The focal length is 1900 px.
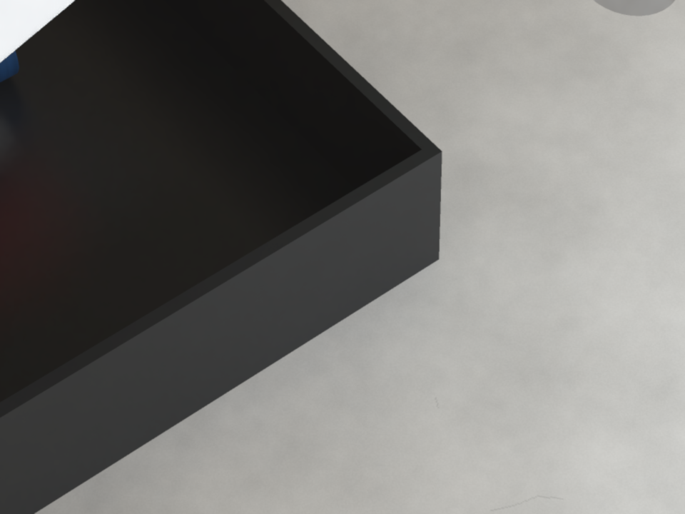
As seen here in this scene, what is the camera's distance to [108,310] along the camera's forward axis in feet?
2.792

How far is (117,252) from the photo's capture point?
871mm

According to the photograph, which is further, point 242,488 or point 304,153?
point 304,153

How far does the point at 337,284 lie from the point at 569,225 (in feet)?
0.402

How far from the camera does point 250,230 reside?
2.878 feet

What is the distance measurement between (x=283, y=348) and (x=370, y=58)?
18.4 cm

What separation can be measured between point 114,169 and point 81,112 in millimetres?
41

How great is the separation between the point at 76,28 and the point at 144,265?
0.158 metres

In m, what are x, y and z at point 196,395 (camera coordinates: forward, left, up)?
(0.811, 0.062, -0.059)

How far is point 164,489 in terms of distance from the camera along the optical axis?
0.797 metres

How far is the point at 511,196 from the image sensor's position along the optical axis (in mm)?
890

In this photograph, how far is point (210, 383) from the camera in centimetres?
81.2

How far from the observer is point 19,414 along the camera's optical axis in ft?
2.421

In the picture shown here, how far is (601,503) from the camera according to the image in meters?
0.788

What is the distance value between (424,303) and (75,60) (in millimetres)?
228

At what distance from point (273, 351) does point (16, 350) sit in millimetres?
114

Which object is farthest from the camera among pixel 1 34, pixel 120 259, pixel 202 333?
pixel 120 259

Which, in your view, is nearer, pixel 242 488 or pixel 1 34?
pixel 1 34

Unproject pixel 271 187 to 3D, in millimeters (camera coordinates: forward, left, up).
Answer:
(893, 33, 33)

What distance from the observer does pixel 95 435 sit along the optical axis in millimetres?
782

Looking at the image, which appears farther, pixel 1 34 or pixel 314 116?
pixel 314 116

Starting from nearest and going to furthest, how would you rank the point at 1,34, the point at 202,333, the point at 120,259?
the point at 1,34 → the point at 202,333 → the point at 120,259

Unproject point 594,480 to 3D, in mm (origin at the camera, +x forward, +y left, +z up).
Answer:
(795, -105, -94)
